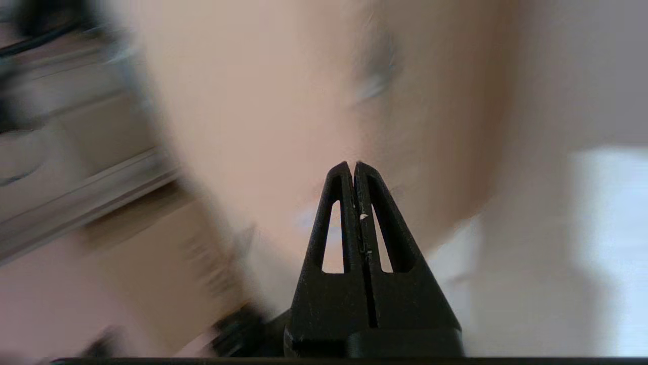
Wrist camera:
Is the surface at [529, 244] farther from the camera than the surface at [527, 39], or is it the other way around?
the surface at [529, 244]
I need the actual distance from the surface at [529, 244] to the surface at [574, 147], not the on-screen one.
0.098 metres
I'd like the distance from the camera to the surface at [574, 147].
0.216 metres
